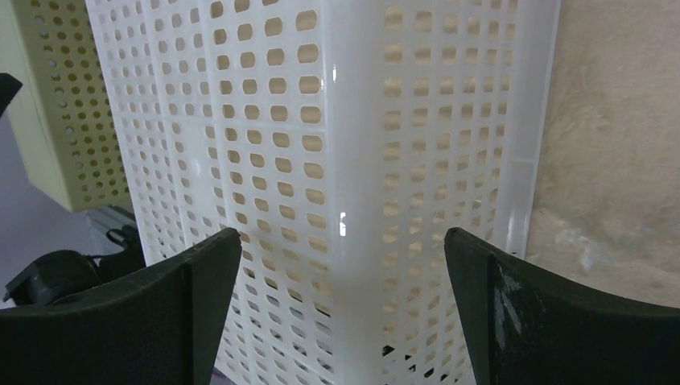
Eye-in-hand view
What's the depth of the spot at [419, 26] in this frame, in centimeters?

Approximately 11.1 cm.

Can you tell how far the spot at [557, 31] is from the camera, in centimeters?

Approximately 15.0 cm.

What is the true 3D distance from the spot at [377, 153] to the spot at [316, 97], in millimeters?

Approximately 26 mm.

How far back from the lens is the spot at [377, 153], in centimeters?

Approximately 11.5 cm.

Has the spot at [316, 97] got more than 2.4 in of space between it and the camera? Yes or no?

Yes.

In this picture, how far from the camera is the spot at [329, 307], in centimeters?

Approximately 13.4 cm.

